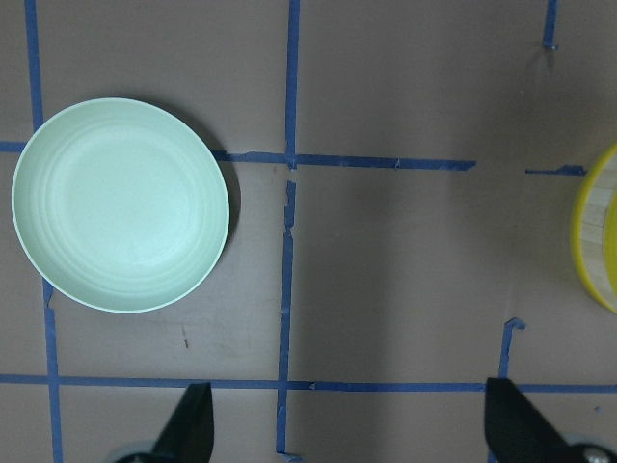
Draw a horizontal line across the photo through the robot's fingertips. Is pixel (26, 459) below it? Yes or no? Yes
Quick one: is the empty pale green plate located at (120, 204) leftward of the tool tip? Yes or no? Yes
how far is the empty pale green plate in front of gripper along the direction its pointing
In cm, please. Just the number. 28.7
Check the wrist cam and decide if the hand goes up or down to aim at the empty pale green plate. up
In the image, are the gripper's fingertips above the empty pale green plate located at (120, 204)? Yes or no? No
